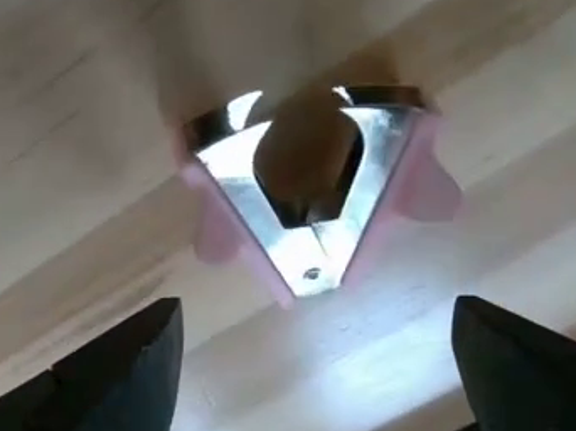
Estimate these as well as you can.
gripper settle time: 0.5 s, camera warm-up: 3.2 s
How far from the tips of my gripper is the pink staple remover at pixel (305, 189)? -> 2.7 centimetres
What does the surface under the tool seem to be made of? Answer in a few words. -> Light-coloured wood
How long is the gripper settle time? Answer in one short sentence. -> The gripper settle time is 0.5 s.
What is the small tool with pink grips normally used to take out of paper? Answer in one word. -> Staples
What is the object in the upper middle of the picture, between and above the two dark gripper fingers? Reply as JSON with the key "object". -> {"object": "staple remover"}
